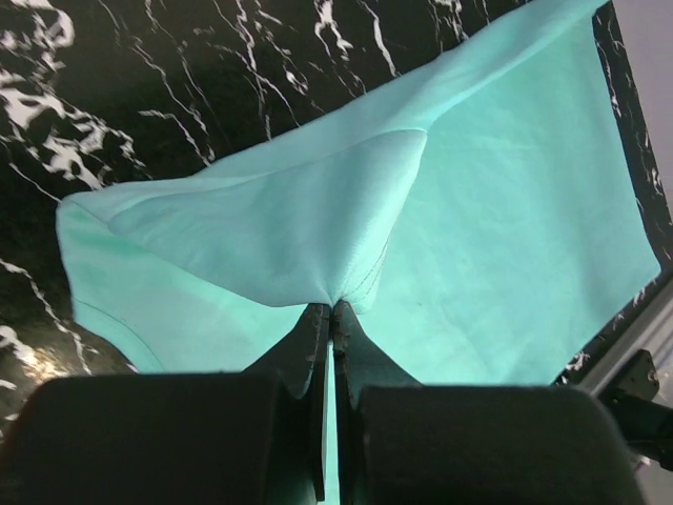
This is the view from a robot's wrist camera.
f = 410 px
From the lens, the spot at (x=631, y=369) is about 0.517m away.
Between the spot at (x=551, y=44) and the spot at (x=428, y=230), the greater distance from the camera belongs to the spot at (x=551, y=44).
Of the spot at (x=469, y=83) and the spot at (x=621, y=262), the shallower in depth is the spot at (x=469, y=83).
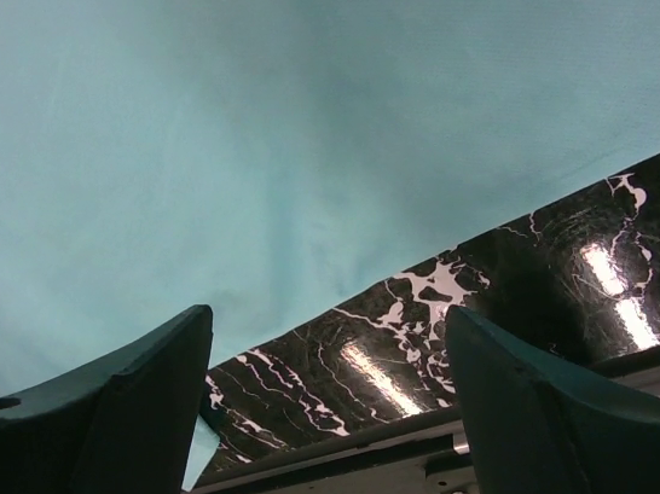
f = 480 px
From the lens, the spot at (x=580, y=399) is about 0.076m away.
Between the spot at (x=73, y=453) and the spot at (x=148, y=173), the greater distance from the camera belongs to the spot at (x=148, y=173).
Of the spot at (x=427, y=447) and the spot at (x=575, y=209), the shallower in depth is the spot at (x=575, y=209).
